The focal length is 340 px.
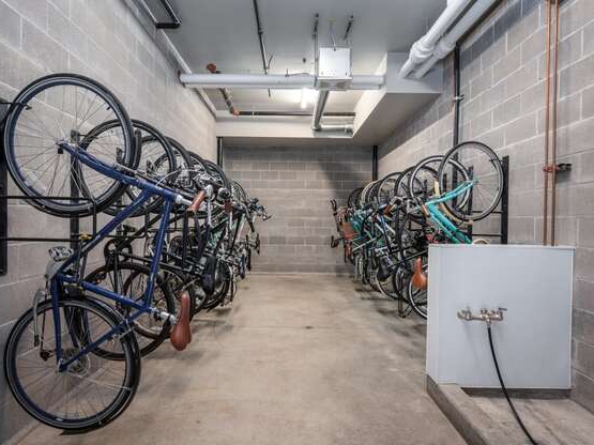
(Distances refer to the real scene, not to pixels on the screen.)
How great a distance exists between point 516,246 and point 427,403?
3.28ft

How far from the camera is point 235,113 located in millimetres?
5281

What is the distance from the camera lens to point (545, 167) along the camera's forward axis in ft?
6.85

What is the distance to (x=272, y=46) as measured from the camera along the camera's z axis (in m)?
3.53

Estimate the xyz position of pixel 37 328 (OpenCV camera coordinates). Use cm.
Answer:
(-118, 48, 153)

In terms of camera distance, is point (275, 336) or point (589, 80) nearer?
point (589, 80)

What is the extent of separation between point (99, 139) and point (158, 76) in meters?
1.29

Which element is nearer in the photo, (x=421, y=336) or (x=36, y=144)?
(x=36, y=144)

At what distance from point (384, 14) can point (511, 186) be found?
1.84 m

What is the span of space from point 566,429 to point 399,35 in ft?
10.9

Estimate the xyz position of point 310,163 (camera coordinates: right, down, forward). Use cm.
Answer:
(26, -114, 657)

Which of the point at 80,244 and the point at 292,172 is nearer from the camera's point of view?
the point at 80,244

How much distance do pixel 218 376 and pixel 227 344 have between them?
54 cm

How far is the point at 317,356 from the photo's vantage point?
2.53 metres

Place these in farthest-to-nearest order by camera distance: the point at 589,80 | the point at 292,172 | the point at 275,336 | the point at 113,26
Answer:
the point at 292,172 → the point at 275,336 → the point at 113,26 → the point at 589,80

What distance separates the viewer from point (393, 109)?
4.30 m

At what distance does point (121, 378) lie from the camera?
7.15ft

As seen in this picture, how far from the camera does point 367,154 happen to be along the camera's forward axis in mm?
6528

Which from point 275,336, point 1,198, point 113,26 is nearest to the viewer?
point 1,198

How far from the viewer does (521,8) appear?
2.39 m

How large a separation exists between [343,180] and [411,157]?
203 cm

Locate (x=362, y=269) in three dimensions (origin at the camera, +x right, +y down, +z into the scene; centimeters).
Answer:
(87, 62, 460)

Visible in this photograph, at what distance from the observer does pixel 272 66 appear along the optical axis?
4011 millimetres
